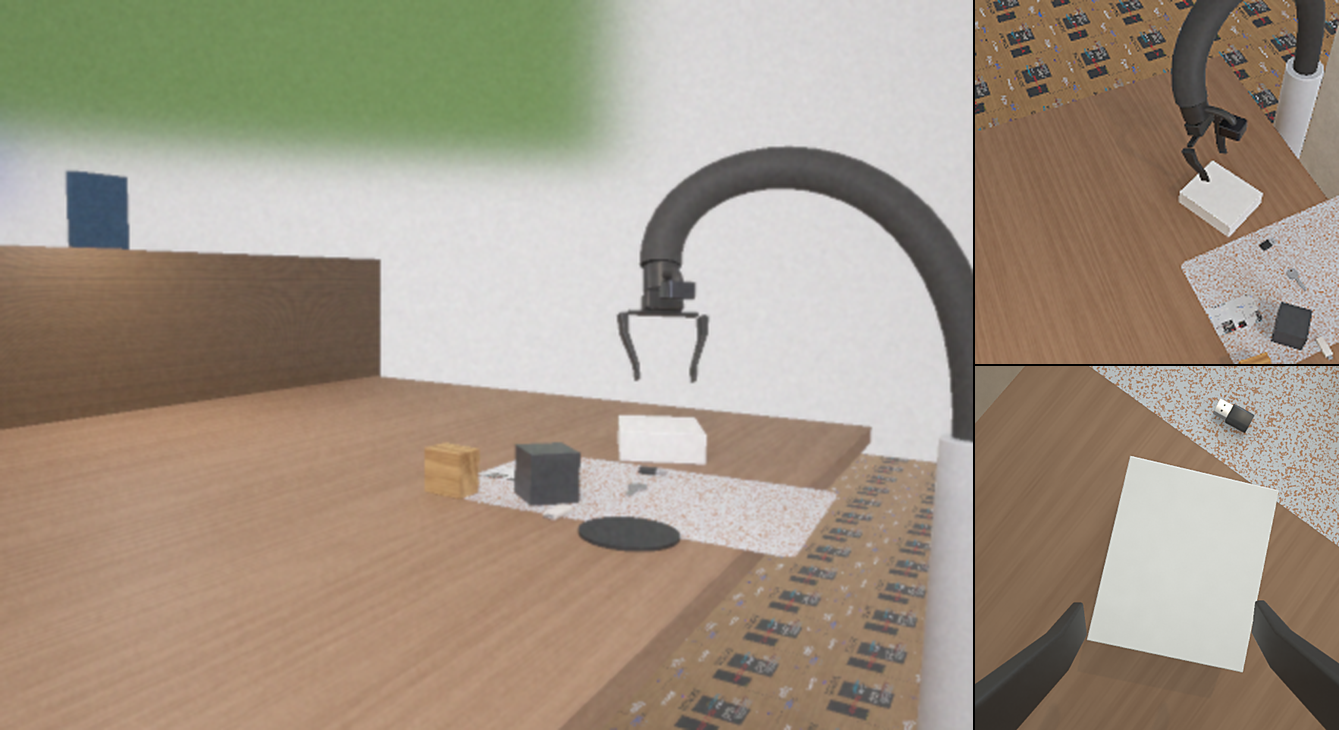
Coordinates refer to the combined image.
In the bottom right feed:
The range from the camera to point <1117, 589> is 162 millimetres.
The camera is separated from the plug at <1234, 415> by 196 millimetres.
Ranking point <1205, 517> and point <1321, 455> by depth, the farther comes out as point <1321, 455>.
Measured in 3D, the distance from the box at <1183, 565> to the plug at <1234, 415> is 133 millimetres.
